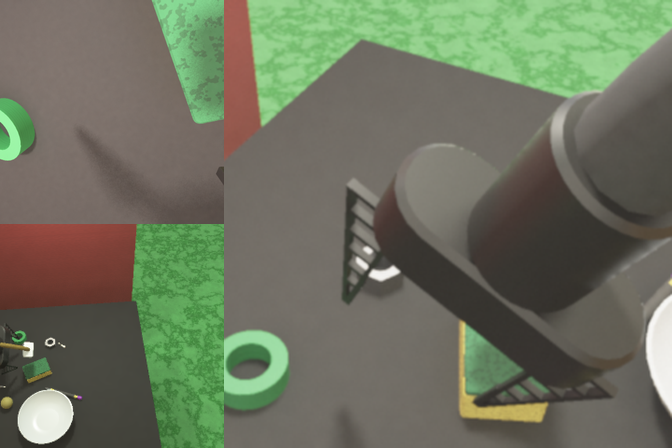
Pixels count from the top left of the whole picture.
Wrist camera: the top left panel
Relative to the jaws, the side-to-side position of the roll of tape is 2.4 in to the left.
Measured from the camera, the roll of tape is 6.4 in away.
